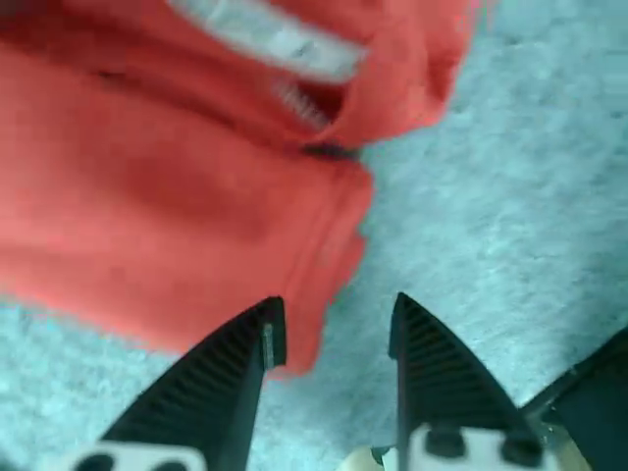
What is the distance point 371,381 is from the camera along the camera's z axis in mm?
212

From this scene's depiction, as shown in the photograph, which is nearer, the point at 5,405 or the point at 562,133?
the point at 562,133

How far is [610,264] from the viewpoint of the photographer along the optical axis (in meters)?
0.18

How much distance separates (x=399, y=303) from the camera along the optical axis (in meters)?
0.13

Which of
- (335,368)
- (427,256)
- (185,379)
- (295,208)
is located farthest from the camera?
(335,368)

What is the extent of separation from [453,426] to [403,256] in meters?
0.10

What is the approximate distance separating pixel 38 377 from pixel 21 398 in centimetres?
1.8

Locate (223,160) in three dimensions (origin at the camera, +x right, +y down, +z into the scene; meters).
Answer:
(-0.029, -0.025, 0.142)

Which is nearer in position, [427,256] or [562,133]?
[562,133]

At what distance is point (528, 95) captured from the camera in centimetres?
15.0

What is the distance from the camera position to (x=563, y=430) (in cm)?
22.9

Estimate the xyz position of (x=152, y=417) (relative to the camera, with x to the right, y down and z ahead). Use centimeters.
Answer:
(-3.1, 3.5, 8.6)

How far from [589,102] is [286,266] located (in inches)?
4.68

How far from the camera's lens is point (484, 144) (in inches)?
6.21

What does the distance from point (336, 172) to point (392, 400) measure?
128 millimetres

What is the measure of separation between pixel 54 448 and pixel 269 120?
208mm

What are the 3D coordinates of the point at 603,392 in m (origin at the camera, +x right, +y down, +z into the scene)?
(0.133, 0.071, 0.203)

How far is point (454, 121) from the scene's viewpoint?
153 millimetres

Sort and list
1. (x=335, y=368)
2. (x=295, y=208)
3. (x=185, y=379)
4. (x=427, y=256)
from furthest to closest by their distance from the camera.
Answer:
(x=335, y=368), (x=427, y=256), (x=295, y=208), (x=185, y=379)

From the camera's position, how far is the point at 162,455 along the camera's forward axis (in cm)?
7.3

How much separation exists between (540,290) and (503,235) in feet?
0.11

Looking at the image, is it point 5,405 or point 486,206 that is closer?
point 486,206

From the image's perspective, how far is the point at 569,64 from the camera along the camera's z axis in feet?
0.48
